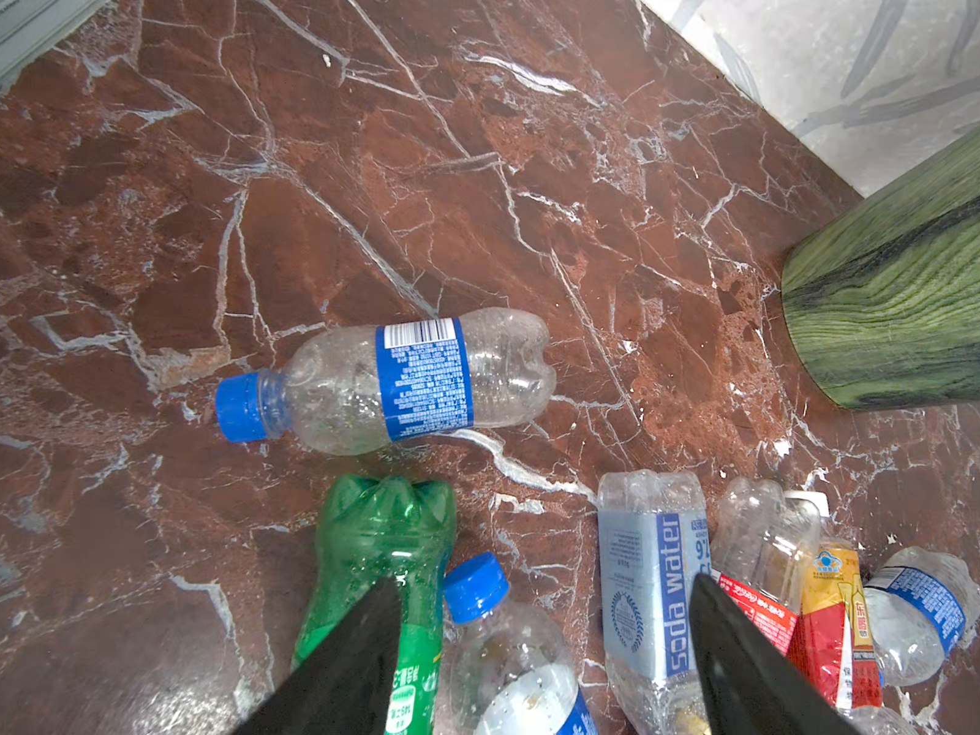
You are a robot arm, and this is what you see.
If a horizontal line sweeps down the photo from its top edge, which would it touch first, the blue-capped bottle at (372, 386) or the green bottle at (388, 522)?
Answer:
the blue-capped bottle
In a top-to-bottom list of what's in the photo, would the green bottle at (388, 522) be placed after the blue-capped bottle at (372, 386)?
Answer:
yes
